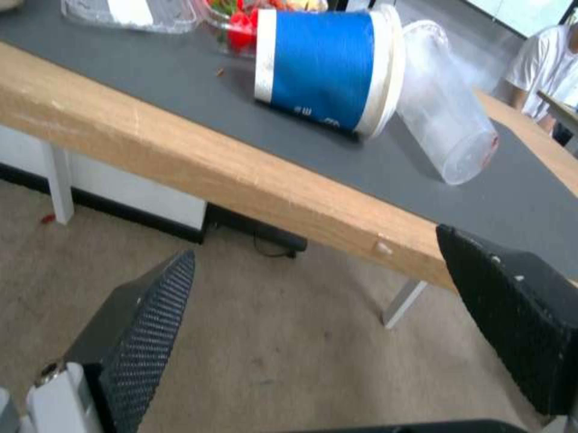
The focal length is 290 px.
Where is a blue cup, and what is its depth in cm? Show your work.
Location: (330, 67)
Opposite edges: (256, 65), (403, 72)
Span in the image = sqrt((403 - 256)^2 + (72 - 65)^2) = 147 px
True span ≈ 11.9 cm
Distance = focal length * true span / span in the image = 290 * 11.9 / 147 = 23.5 cm
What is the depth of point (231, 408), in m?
0.806
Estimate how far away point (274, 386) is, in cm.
88.6
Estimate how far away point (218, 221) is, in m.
1.135
